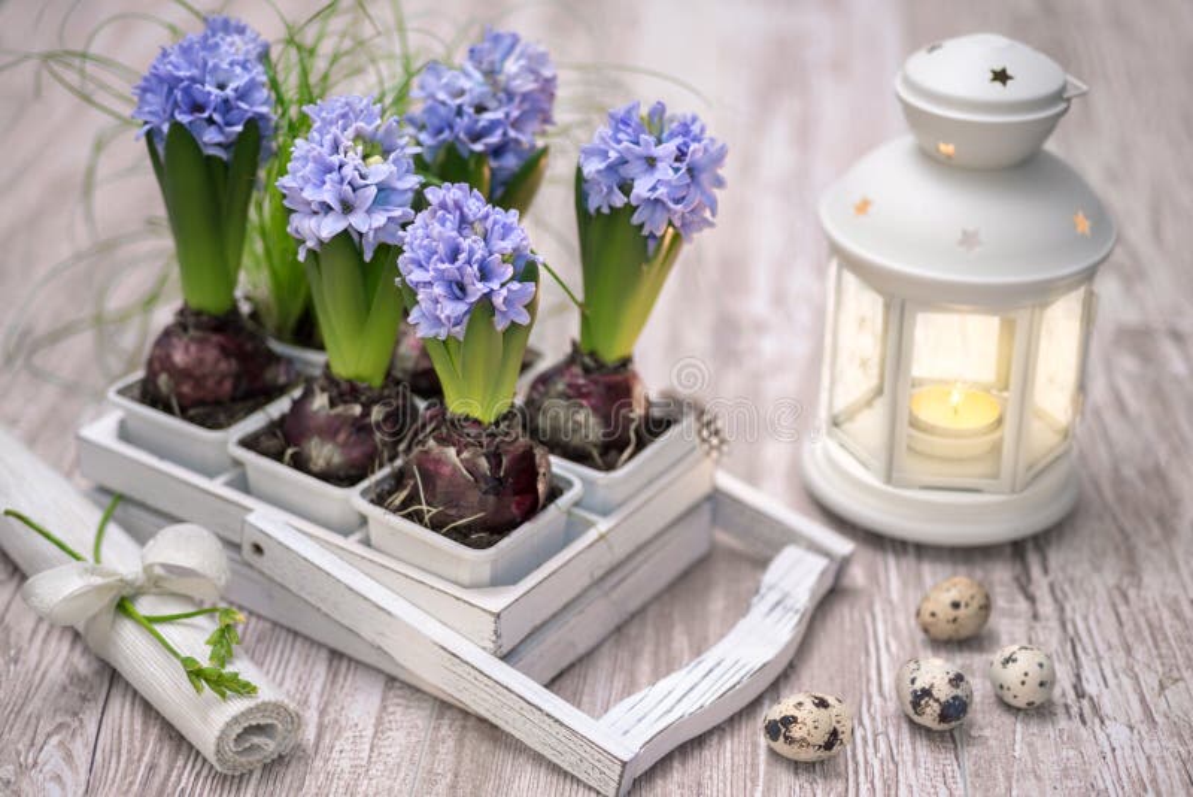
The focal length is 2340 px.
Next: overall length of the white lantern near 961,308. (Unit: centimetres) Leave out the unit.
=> 21.1
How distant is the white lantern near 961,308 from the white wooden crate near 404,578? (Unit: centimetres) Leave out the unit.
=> 25.2
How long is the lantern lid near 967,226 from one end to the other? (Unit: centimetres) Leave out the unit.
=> 12.0
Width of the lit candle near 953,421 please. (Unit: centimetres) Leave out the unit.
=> 3.8
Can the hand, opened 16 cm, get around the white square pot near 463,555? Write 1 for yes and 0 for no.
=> 1
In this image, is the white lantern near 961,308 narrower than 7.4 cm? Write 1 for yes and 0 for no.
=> 0
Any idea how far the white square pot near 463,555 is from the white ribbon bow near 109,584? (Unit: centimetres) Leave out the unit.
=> 14.0
